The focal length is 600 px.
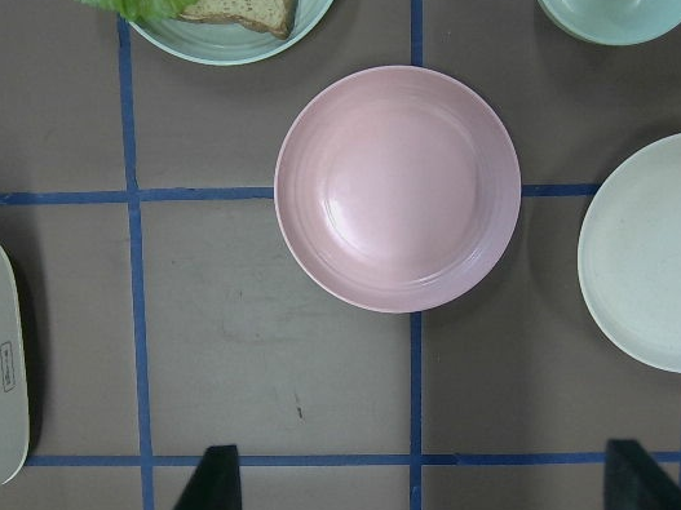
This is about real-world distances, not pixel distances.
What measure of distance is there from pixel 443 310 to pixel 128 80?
1.093ft

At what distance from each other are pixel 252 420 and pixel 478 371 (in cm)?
20.7

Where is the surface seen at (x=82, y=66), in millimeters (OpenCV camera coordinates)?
(-217, -159, 511)

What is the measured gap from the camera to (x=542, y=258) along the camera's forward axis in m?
0.508

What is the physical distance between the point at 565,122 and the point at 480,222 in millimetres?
110

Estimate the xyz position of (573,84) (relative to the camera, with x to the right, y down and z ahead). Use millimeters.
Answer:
(194, -143, 486)

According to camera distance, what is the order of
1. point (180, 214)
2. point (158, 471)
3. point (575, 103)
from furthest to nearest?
point (158, 471) → point (180, 214) → point (575, 103)

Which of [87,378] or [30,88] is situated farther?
[87,378]

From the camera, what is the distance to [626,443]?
0.138 metres

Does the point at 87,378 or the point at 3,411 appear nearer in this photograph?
the point at 3,411

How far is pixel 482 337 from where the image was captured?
521 millimetres

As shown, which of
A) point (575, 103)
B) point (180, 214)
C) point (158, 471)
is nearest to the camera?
point (575, 103)

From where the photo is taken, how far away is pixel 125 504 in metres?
0.565

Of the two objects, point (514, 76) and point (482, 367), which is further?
point (482, 367)

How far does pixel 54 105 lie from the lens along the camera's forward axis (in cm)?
51.8

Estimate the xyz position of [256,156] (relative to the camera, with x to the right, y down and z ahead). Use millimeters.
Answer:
(-72, -84, 514)

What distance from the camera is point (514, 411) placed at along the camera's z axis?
1.734ft

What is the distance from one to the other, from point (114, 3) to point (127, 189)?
150 mm

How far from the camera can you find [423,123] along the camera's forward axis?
0.499 meters

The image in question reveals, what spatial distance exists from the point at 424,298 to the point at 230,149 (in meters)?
0.210

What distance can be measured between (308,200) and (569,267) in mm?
232

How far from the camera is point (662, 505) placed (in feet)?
0.378

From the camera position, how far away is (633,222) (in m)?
0.491
